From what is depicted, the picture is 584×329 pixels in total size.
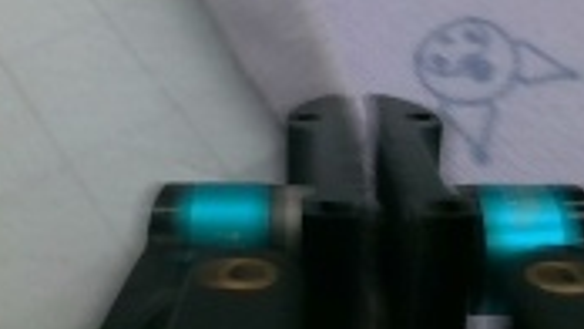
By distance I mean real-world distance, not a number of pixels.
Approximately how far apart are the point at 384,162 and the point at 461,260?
1.6cm

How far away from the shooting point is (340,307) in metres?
0.079

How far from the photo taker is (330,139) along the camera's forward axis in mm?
90

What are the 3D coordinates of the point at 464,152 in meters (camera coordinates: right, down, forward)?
(0.026, -0.002, 0.109)

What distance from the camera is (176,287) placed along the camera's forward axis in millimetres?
74

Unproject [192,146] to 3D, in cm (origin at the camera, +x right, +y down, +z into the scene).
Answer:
(-1.6, -0.3, 11.8)

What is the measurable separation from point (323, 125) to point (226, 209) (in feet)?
0.064

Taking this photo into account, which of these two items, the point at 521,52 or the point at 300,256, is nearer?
the point at 300,256

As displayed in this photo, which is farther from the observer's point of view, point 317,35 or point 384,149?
point 317,35

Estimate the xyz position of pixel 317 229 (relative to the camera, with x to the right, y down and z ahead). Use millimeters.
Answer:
(3, 7, 77)

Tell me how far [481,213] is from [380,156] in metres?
0.016

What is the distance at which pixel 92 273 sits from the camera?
0.105 meters

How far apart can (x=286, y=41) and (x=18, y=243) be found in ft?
0.162

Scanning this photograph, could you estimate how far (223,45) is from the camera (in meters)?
0.120

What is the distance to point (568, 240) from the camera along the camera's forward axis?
0.078m

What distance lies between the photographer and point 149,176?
4.50 inches

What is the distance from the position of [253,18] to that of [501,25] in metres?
0.047

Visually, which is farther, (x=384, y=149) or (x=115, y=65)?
(x=115, y=65)

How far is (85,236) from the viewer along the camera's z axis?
0.354 ft

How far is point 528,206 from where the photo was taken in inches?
3.13
